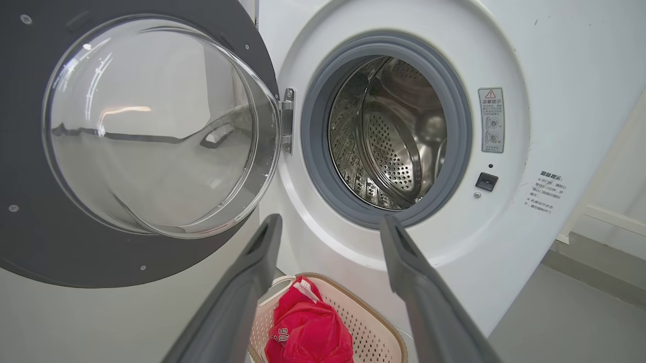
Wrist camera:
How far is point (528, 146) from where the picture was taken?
28.2 cm
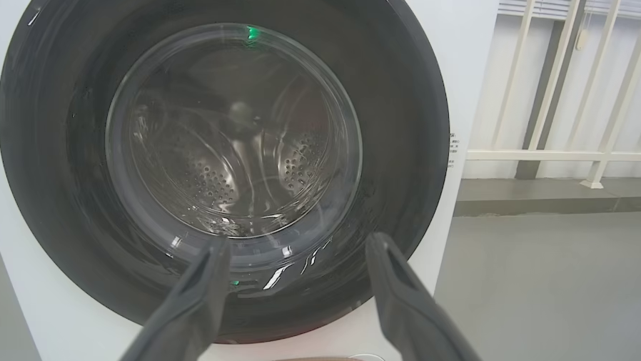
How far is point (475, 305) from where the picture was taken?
90.7 cm
